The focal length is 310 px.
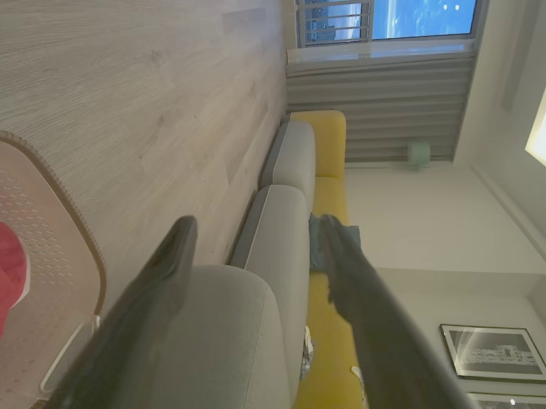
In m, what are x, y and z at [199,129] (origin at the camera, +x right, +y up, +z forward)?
(-0.279, 0.283, 1.135)

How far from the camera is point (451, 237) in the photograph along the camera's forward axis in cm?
276.1

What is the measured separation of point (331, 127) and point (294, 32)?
1.30 meters

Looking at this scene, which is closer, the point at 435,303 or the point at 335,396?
the point at 335,396

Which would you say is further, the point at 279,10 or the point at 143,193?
the point at 279,10

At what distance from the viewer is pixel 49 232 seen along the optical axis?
0.41 m

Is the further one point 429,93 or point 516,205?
point 429,93

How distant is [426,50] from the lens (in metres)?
3.36

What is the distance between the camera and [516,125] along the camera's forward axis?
9.850 feet

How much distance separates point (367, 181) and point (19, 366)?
145.87 inches

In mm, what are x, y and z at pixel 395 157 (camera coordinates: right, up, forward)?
(1614, 626, 4075)

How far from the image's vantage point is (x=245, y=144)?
1.77 meters

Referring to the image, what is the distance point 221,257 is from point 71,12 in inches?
42.25

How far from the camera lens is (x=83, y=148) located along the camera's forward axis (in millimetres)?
589

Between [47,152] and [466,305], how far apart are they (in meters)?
2.77

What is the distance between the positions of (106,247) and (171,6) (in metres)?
0.74

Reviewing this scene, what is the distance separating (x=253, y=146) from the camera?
196.0 centimetres

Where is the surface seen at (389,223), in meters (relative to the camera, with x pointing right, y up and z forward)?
(1.130, -0.180, 3.030)

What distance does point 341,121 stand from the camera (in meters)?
3.02

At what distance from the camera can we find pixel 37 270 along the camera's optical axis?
17.55 inches

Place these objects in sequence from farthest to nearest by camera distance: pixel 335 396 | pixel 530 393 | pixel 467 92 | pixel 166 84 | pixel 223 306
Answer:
pixel 467 92
pixel 530 393
pixel 335 396
pixel 166 84
pixel 223 306

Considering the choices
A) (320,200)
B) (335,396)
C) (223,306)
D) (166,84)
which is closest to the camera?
(223,306)

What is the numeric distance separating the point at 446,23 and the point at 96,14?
389.6 cm
